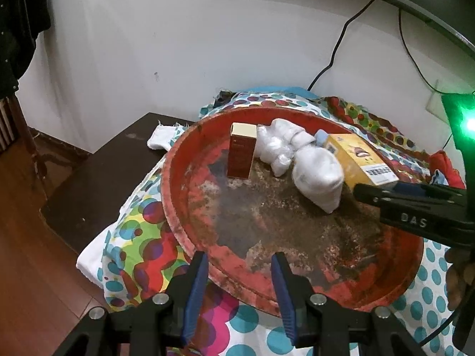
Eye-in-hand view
the small brown carton at [240, 153]/the cloth at [267, 341] closer to camera: The cloth.
breadth of the small brown carton at [240, 153]: 0.03 m.
